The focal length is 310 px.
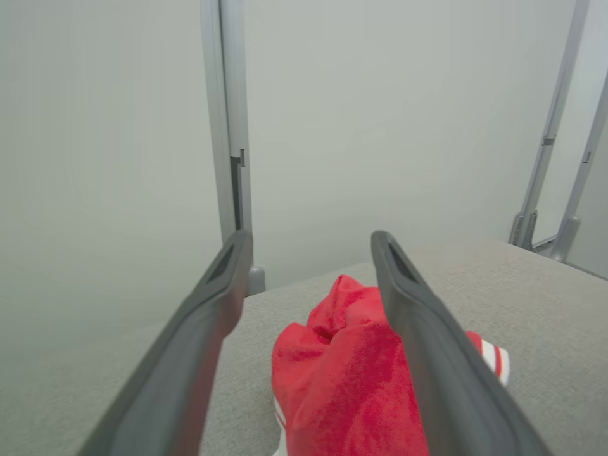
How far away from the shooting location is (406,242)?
0.871 metres

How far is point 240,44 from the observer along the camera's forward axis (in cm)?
51.7

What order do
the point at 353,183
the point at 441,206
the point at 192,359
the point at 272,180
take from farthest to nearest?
the point at 441,206 > the point at 353,183 > the point at 272,180 > the point at 192,359

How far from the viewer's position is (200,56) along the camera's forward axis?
49.8 centimetres

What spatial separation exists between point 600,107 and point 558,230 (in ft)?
1.587

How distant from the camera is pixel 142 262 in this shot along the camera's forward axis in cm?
57.8

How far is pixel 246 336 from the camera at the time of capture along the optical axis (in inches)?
12.83

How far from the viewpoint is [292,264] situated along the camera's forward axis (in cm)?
73.5

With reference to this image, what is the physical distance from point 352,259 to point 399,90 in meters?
0.424

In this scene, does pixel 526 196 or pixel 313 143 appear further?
pixel 526 196

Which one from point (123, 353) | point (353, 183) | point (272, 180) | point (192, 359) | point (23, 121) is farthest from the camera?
point (353, 183)

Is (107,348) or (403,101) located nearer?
(107,348)

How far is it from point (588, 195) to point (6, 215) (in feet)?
5.488

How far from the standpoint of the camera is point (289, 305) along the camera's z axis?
373 millimetres

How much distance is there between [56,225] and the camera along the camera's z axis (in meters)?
0.497

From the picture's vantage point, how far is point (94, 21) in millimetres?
427

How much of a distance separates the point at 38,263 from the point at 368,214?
653 mm

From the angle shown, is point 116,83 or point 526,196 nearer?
point 116,83

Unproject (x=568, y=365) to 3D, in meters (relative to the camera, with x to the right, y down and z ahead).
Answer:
(0.262, 0.137, 0.287)

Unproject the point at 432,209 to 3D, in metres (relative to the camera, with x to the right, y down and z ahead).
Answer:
(0.371, -0.052, 0.871)

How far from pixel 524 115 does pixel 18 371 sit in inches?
48.04

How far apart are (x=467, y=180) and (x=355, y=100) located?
466 mm

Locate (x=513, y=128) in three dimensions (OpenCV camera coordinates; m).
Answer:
(0.641, -0.304, 0.894)
